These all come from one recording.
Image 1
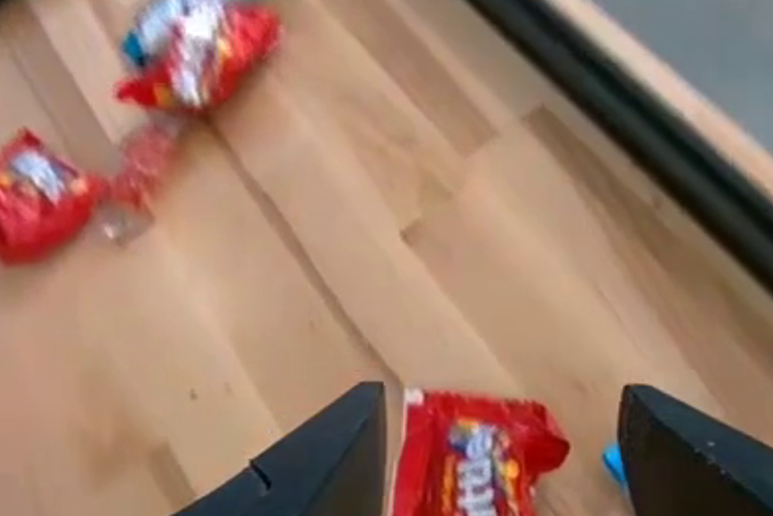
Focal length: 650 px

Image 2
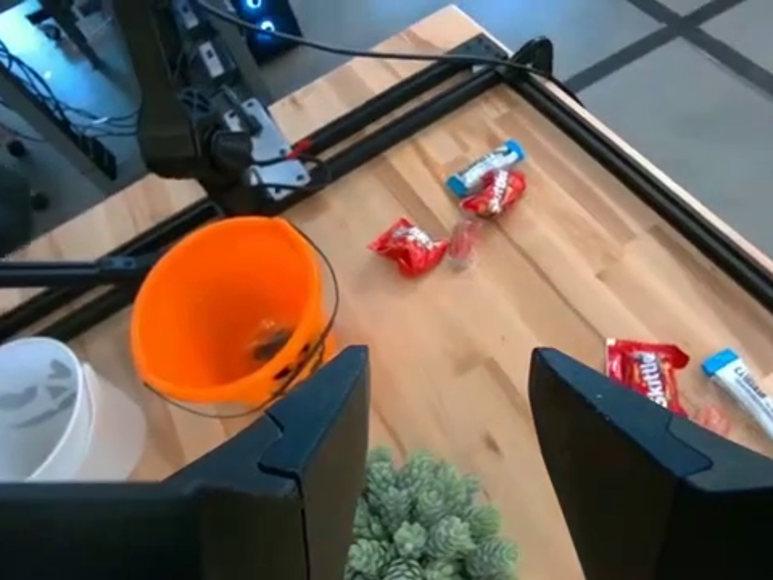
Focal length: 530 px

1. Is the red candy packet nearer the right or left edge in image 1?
left
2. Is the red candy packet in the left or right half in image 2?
right
